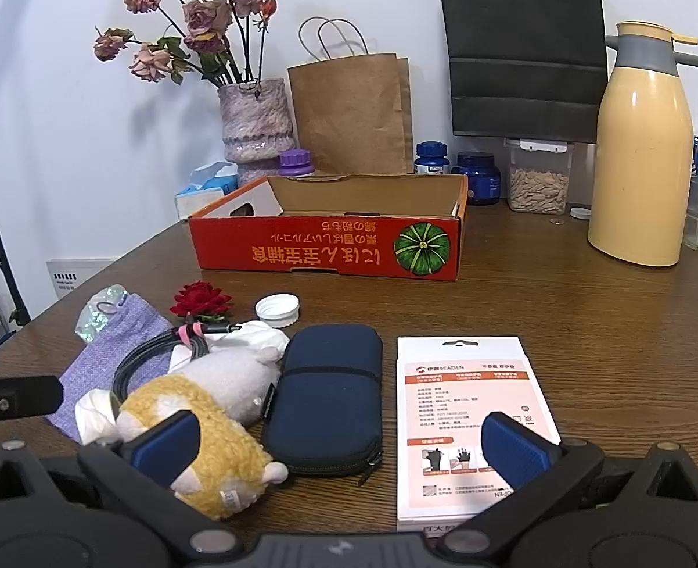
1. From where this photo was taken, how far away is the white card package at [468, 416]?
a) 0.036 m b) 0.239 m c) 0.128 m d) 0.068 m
b)
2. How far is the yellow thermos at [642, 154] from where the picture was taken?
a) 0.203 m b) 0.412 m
b)
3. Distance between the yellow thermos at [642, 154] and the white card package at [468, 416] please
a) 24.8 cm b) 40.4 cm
b)
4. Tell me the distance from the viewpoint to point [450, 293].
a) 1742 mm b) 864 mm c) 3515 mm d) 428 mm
d)
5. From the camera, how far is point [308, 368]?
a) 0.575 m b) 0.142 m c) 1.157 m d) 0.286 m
d)
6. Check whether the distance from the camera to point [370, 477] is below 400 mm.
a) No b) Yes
b)
